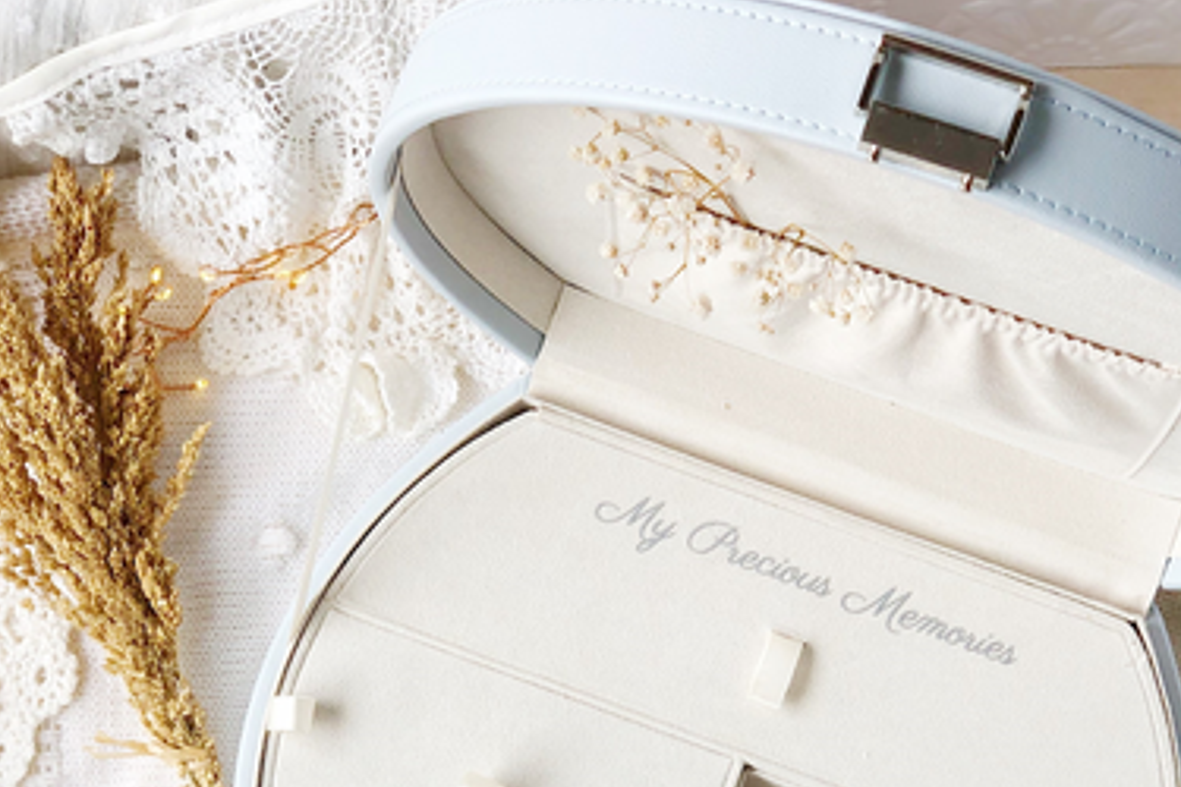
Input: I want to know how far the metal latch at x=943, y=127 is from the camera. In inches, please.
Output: 19.5 inches
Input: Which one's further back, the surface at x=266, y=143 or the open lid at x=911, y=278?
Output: the surface at x=266, y=143
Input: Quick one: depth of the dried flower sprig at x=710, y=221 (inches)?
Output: 24.7 inches
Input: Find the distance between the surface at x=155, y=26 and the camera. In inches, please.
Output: 27.6 inches
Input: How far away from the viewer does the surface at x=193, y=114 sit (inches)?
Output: 28.4 inches
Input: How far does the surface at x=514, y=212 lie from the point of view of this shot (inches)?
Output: 25.7 inches
